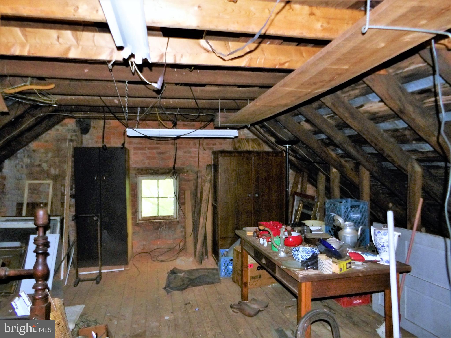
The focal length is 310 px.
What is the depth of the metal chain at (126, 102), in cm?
220.8
